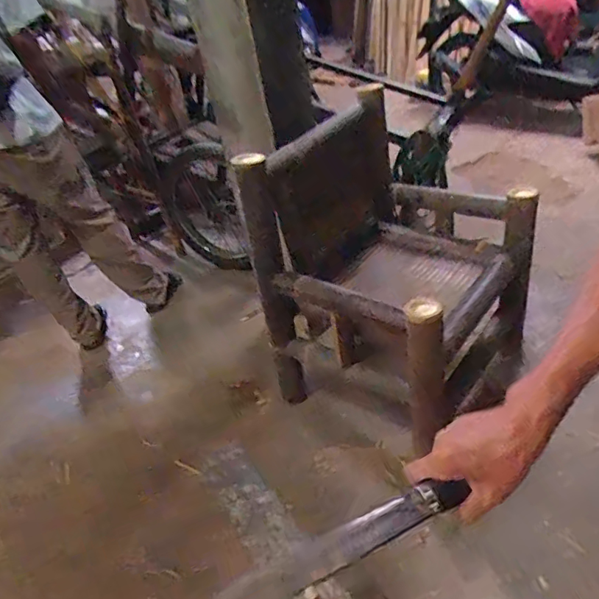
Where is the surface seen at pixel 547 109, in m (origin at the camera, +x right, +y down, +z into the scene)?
(1.087, -0.835, 2.200)

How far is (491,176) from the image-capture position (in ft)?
7.126

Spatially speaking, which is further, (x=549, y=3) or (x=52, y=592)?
(x=549, y=3)

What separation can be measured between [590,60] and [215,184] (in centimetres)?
171.1

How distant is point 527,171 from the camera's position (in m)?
2.135

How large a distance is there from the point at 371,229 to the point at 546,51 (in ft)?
4.621

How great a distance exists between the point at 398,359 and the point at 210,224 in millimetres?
1242

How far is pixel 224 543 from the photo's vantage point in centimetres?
120.5

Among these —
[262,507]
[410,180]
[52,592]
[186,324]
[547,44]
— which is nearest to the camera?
[262,507]

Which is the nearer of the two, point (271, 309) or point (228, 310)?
point (271, 309)

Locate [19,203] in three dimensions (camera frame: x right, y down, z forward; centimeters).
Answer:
(-88.2, -30.3, 161.9)

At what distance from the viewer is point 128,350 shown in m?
1.808

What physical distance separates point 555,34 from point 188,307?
6.412 feet

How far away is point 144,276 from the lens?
192.8 centimetres

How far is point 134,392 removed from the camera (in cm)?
165.1

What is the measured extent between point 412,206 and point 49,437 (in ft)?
4.552

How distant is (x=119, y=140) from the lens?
205.9 cm

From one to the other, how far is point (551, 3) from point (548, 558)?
220.3 cm

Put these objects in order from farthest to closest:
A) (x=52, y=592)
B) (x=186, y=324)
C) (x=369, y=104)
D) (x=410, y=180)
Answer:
(x=186, y=324)
(x=410, y=180)
(x=369, y=104)
(x=52, y=592)

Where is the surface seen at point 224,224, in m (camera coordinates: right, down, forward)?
(-0.313, -0.311, 2.114)

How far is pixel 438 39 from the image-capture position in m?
2.435

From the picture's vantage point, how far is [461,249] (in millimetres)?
1353

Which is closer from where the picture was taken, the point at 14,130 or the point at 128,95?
the point at 14,130
